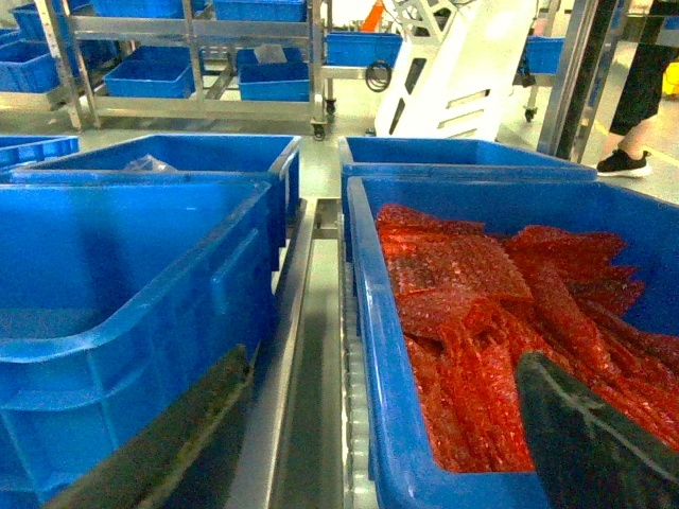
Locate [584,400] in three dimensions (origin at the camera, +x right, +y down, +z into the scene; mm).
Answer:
(44, 26, 80)

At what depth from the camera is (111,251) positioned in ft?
1.648

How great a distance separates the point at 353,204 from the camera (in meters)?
0.434

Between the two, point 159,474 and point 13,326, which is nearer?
point 159,474

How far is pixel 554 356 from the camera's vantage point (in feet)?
1.128

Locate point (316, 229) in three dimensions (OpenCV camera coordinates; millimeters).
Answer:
(-80, -84, 1068)

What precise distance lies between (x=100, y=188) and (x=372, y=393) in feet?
1.442

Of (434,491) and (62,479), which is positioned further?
(62,479)

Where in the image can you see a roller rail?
(355, 387)

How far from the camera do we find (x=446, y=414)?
0.269 meters

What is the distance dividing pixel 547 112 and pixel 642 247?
45.7cm

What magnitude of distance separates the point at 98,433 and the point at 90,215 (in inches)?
14.39

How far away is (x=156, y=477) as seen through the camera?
0.062 metres

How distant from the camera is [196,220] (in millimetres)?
483

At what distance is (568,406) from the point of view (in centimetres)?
8.1

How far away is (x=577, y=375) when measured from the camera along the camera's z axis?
0.342 metres

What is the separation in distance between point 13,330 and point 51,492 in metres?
0.381
